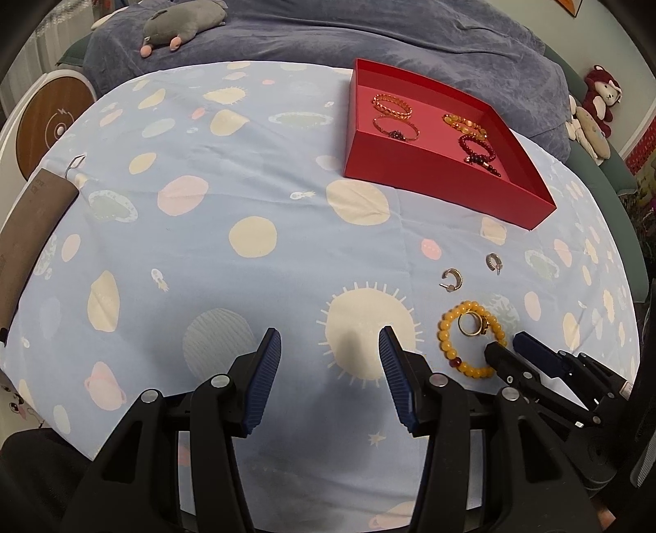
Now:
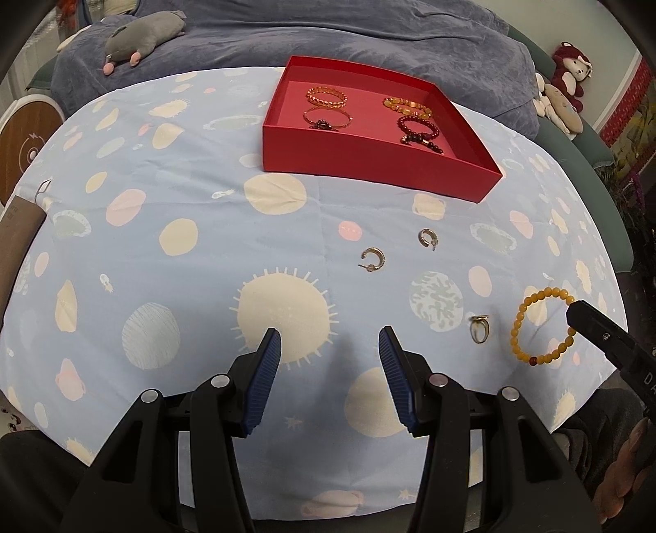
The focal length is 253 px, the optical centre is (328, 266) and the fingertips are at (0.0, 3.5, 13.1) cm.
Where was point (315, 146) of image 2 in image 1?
[396, 158]
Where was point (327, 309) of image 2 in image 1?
[414, 327]
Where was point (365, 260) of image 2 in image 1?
[445, 281]
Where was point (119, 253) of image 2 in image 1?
[176, 247]
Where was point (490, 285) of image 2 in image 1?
[540, 310]
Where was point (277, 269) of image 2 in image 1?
[367, 284]
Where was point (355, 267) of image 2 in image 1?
[437, 287]
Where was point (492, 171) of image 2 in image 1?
[547, 201]
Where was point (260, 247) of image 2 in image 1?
[345, 258]
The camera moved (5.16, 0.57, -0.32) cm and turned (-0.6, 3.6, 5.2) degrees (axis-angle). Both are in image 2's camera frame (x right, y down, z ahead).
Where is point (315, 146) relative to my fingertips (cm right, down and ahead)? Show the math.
Same point in image 1: (396, 158)
Lens distortion: too large to triangulate
Depth ≈ 19.3 cm
Right of the camera ≈ -1.1 cm
Down from the camera ≈ -9.9 cm
Offset = (right, down, depth) - fingertips = (-1.1, -9.9, 19.3) - (0.0, 3.5, 13.1) = (-1.1, -13.4, 6.2) cm
Between the fingers? no
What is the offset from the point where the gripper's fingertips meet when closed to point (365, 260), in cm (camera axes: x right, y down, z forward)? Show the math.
Same point in image 1: (445, 281)
Lens distortion: too large to triangulate
Depth ≈ 19.1 cm
Right of the camera = (x - centre x) · depth / focal length = (365 - 328) · 19.1 / 253 = 2.8 cm
Down from the camera = (y - centre y) · depth / focal length = (260 - 266) · 19.1 / 253 = -0.5 cm
Offset = (right, down, depth) - fingertips = (2.8, -0.5, 19.1) - (0.0, 3.5, 13.1) = (2.8, -4.0, 6.0) cm
Between the fingers? no
